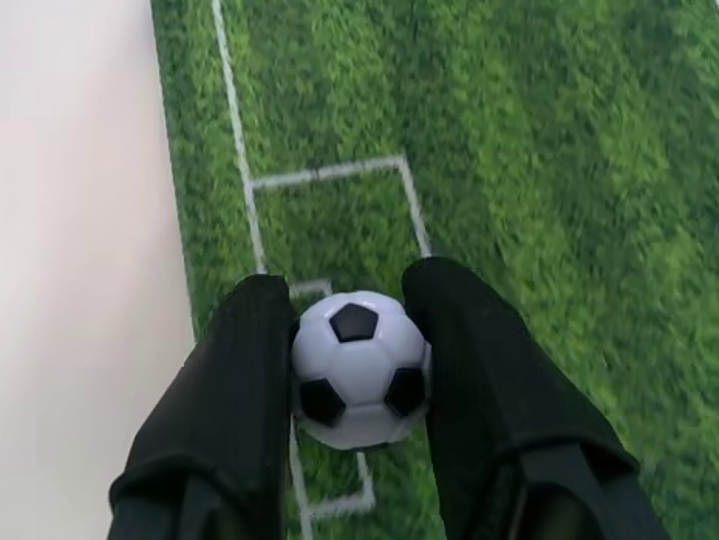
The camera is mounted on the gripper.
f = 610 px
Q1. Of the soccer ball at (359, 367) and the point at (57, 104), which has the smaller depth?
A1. The soccer ball at (359, 367)

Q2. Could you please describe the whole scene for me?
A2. Two black gripper fingers reach in from the bottom of the view, with a small black and white soccer ball between them. Beneath them is a green surface printed to look like a grass pitch with white line markings. A plain, pale area runs along the left side.

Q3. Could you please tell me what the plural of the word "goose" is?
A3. Geese

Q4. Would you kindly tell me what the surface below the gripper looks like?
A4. It looks like a striped green football pitch with white lines.

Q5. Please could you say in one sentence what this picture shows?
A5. The picture shows a black gripper with a miniature soccer ball between its fingers, above a green surface marked like a football pitch.

